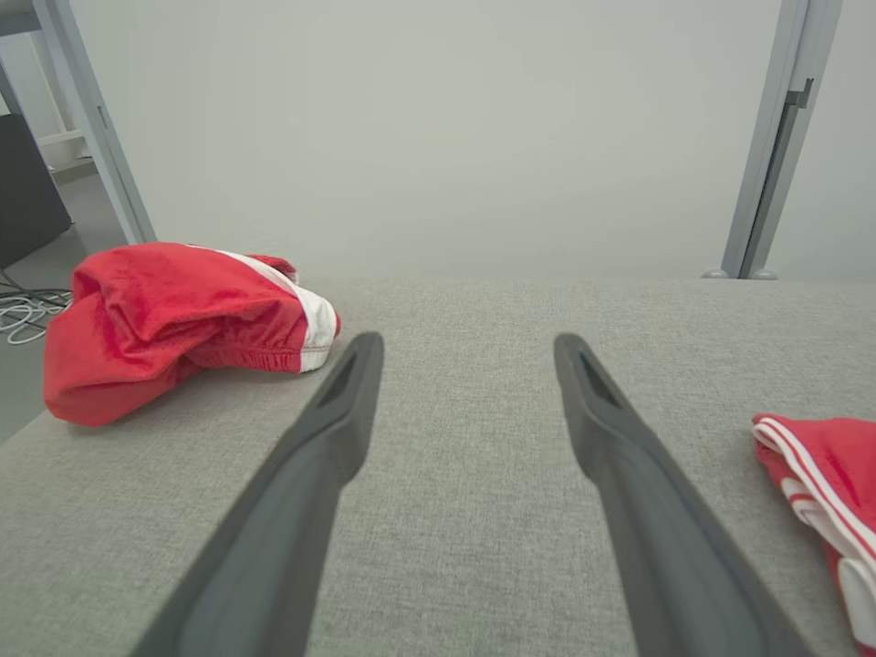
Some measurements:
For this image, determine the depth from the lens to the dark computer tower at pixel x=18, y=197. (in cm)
Roughly 137.5 cm from the viewpoint.
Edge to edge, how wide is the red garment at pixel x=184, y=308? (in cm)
About 8.4 cm.
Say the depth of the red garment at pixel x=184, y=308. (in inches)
The red garment at pixel x=184, y=308 sits about 9.4 in away.
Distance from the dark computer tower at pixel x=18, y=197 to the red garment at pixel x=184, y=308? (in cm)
Around 180.7 cm.
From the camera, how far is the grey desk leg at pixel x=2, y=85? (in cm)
144.5 cm or so.
